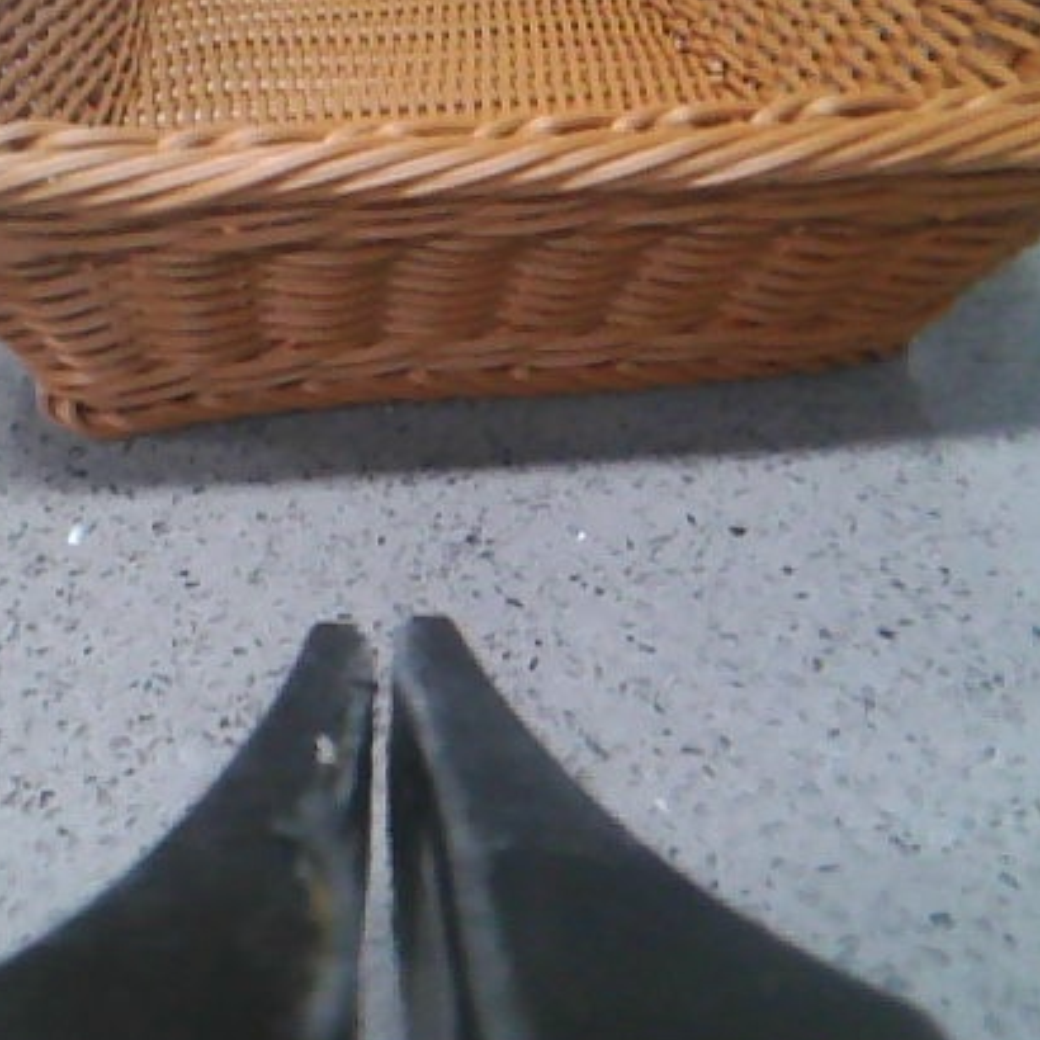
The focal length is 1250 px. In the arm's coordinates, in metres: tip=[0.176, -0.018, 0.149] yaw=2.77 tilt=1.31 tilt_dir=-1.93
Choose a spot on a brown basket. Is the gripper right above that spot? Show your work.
Brown basket: at (285, 133)
Spot straight below the gripper: (365, 1034)
Gap right in the picture ≈ -0.013 m
Gap up in the picture ≈ 0.100 m
Picture right, in the arm's axes = (cos(yaw), sin(yaw)) = (cos(2.77), sin(2.77)) = (-0.932, 0.363)
Picture up, in the arm's axes = (-sin(yaw), cos(yaw)) = (-0.363, -0.932)
Move = gap right × picture right + gap up × picture up = -0.013 × (-0.932, 0.363) + 0.100 × (-0.363, -0.932) = (-0.024, -0.098) m
New position = tip + move = (0.176, -0.018) + (-0.024, -0.098) = (0.152, -0.116) m
Length of the move = √((-0.024)² + (-0.098)²) = 0.101 m
Lined up (within 0.02 m)? 0.101 ≥ 0.02, so no
